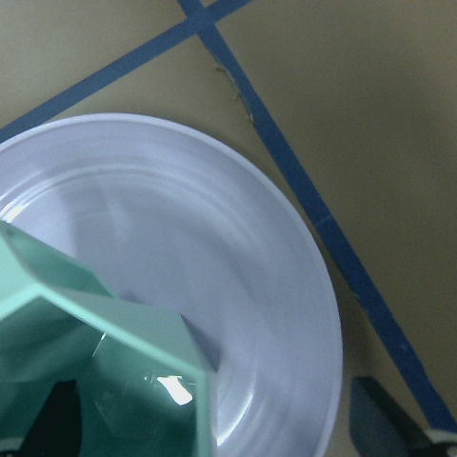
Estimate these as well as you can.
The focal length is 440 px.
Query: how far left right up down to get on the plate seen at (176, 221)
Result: left by 1.3 cm; up by 5.6 cm
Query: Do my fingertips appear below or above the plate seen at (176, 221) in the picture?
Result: below
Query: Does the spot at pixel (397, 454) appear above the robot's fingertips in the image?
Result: no
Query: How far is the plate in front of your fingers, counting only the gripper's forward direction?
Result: 5.1 cm
